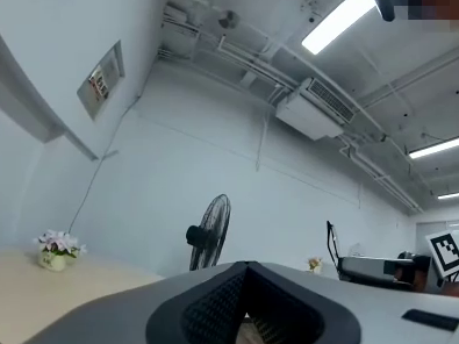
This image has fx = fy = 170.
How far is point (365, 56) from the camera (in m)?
1.774
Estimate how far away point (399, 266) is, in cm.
16.9
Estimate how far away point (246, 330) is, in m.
1.820
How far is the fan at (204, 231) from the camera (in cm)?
137.7
